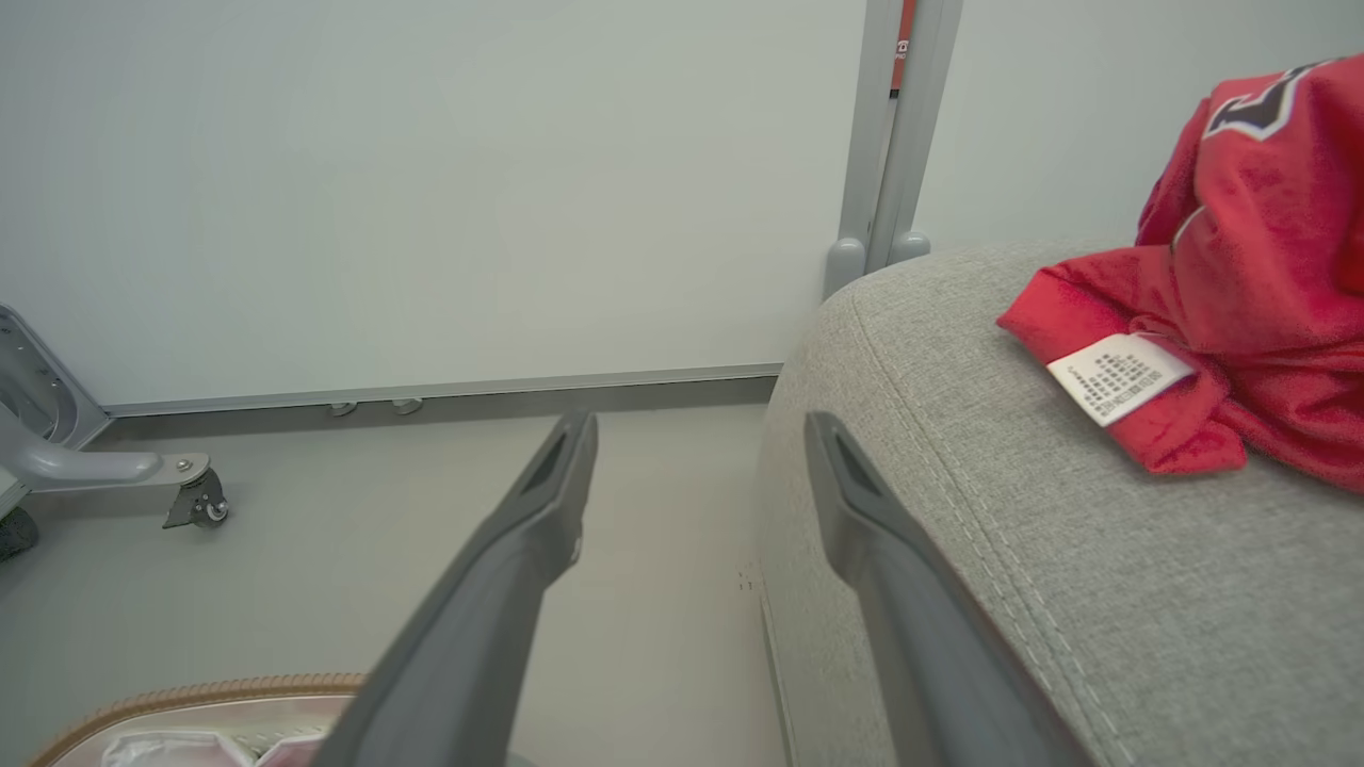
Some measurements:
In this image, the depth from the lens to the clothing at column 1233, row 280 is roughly 13.4 cm.
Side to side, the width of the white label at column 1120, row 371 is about 3.1 cm.
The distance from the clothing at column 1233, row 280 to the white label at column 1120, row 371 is 3.7 cm.
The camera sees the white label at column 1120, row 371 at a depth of 16.2 cm.
